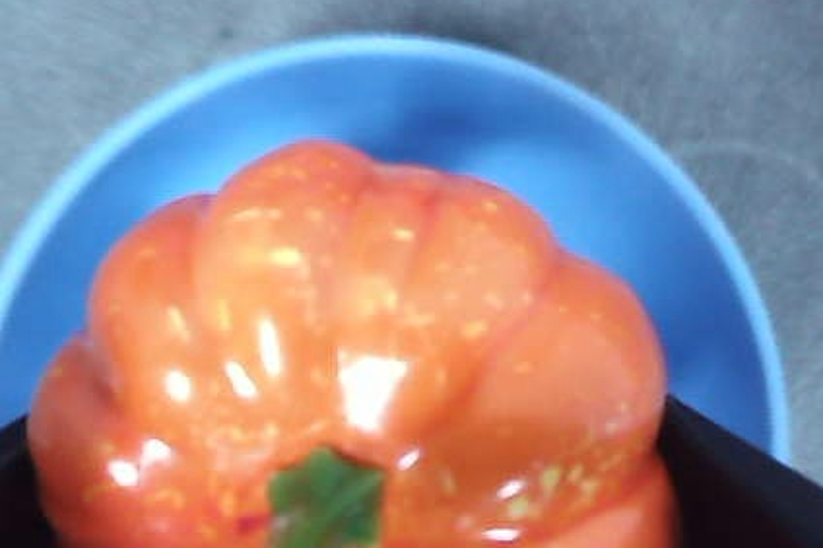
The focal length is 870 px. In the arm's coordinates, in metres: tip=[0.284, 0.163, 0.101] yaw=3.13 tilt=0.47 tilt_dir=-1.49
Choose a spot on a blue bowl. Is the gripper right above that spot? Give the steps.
Blue bowl: at (412, 100)
Going straight down, the gripper lands at: (364, 429)
Error right in the picture ~ 0.007 m
Error up in the picture ~ 0.056 m
Picture right, in the arm's axes = (cos(yaw), sin(yaw)) = (cos(3.13), sin(3.13)) = (-1.000, 0.012)
Picture up, in the arm's axes = (-sin(yaw), cos(yaw)) = (-0.012, -1.000)
Move = error right * picture right + error up * picture up = 0.007 * (-1.000, 0.012) + 0.056 * (-0.012, -1.000) = (-0.008, -0.056) m
Target = tip + move = (0.284, 0.163) + (-0.008, -0.056) = (0.276, 0.107) m
Length of the move = sqrt((-0.008)**2 + (-0.056)**2) = 0.057 m
Lined up (within 0.02 m)? 0.057 >= 0.02, so no
